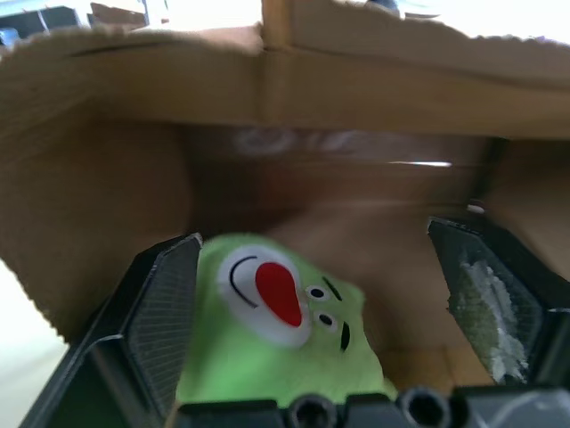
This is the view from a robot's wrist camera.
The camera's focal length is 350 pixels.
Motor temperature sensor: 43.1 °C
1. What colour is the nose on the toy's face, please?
The nose on the toy's face is red.
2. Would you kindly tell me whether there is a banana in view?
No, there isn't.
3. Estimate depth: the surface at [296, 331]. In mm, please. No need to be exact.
114 mm.
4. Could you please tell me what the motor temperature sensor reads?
It reads 43.1 °C.
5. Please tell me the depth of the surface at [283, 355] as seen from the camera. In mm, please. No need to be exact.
107 mm.
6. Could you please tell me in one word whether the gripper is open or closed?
Open
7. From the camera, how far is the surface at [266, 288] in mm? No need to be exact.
123 mm.
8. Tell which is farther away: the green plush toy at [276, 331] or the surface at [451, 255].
The green plush toy at [276, 331].
